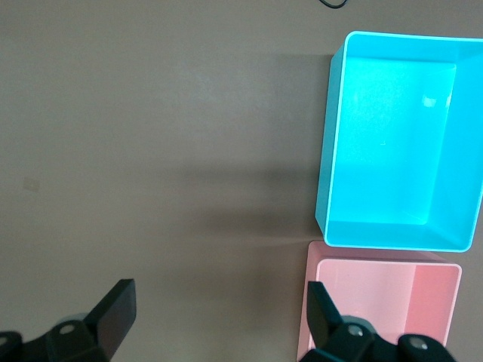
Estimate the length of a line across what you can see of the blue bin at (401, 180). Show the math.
True size ≈ 32.0 cm
Edges: (396, 248), (410, 35)
Size in the image = √((410 − 396)² + (248 − 35)²) = 213 px
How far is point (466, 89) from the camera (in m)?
0.486
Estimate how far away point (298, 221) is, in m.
0.561
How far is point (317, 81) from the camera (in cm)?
51.3
